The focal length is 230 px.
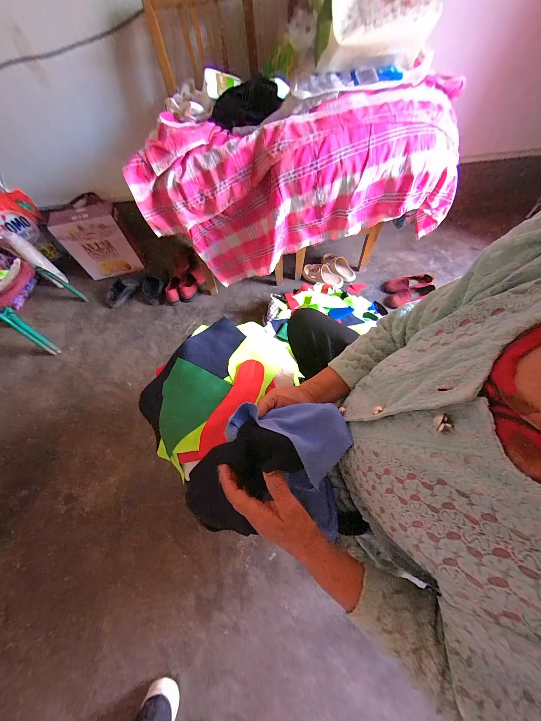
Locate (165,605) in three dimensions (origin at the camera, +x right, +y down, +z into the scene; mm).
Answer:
(-295, 690, 654)

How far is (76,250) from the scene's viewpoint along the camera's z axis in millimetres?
1153

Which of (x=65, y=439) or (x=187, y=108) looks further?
(x=65, y=439)

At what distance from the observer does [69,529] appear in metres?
0.719

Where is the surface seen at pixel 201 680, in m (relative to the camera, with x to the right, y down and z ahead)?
(-0.174, 0.813, 0.591)

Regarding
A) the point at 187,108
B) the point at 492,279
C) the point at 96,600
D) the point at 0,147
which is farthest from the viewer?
the point at 0,147

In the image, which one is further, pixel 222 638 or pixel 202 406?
pixel 222 638

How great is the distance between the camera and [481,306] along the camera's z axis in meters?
0.218

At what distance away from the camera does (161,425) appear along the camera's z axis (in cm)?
49.7

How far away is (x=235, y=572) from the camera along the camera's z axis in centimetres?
69.4

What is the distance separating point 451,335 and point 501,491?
148 millimetres

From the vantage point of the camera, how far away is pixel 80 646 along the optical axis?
2.060 ft

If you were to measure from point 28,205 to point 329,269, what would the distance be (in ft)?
4.780

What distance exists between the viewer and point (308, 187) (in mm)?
757

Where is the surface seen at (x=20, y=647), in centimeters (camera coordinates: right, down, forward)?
(-65.5, 75.4, 61.0)

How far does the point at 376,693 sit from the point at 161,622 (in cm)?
57.3

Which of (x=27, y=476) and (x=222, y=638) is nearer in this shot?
(x=222, y=638)

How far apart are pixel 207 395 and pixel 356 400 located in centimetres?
29.5

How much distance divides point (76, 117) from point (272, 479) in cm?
161.8

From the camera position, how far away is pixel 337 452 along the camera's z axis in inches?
12.77

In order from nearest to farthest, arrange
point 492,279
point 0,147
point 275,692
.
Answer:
point 492,279, point 275,692, point 0,147

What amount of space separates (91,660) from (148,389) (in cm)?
76.2

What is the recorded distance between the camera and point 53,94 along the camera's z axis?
90.6 cm
